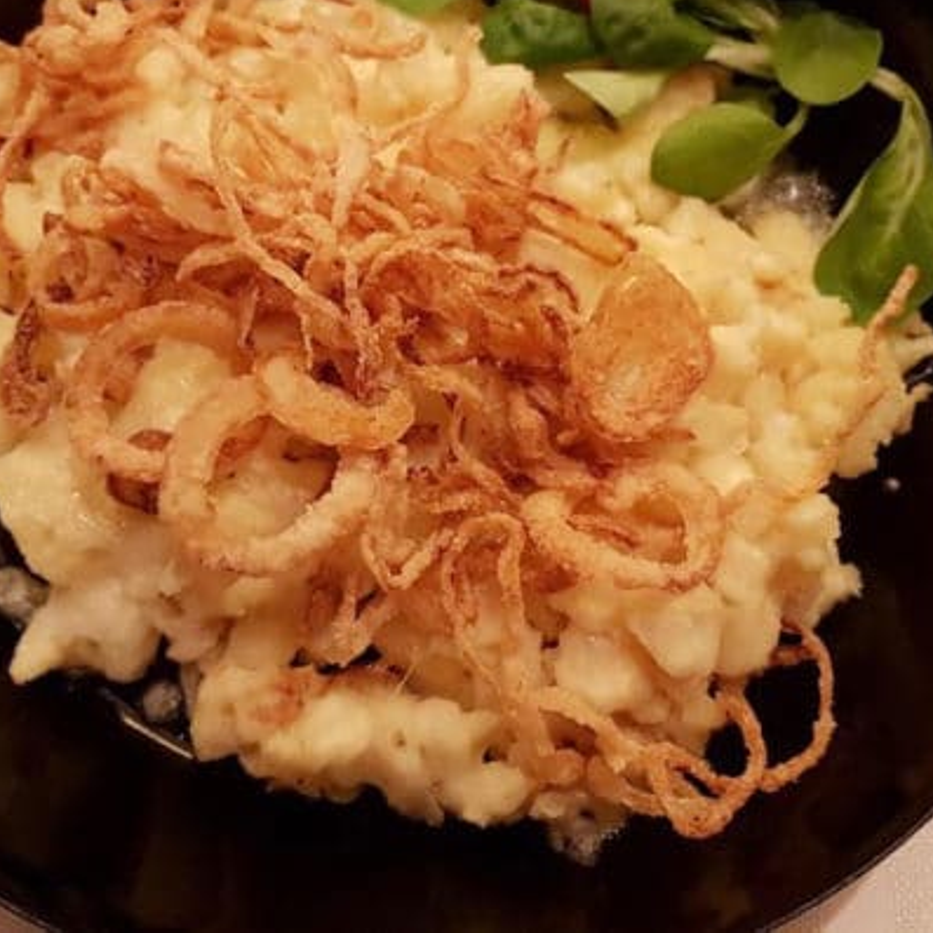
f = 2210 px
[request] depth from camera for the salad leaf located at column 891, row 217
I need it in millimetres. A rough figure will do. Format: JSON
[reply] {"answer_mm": 381}
